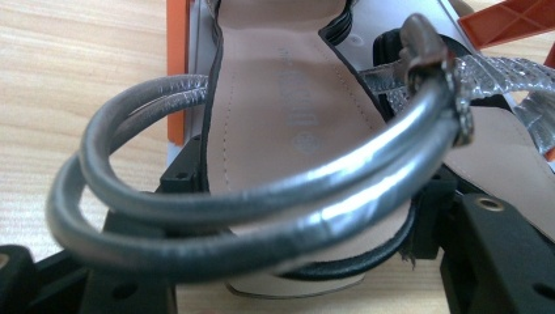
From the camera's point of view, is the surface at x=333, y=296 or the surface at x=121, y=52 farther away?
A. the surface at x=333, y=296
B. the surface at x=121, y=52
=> B. the surface at x=121, y=52
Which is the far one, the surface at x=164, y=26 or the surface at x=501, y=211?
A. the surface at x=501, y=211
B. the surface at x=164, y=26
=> B. the surface at x=164, y=26
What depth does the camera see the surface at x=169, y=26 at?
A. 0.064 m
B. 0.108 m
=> B. 0.108 m
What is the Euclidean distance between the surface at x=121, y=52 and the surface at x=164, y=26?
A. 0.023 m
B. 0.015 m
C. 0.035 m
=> C. 0.035 m
